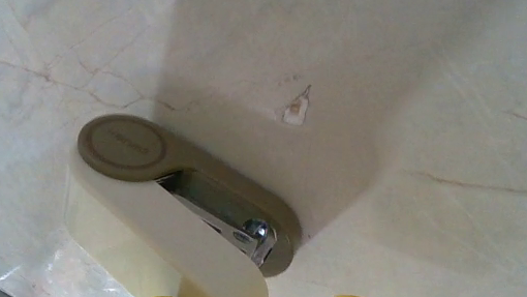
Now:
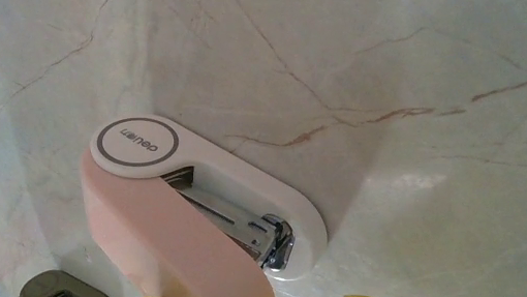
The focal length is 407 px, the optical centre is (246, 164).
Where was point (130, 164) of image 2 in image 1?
moved
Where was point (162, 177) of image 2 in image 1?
moved
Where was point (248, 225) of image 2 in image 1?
moved
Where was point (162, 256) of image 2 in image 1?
moved
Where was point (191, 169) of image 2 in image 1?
moved
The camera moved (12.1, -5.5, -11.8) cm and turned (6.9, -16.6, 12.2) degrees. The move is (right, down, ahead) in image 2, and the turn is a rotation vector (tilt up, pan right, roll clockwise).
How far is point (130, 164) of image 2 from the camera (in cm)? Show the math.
Same point in image 1: it moved, so can't triangulate
Estimated depth ≈ 10.1 cm
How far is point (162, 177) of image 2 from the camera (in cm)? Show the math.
Same point in image 1: it moved, so can't triangulate
Estimated depth ≈ 10.1 cm
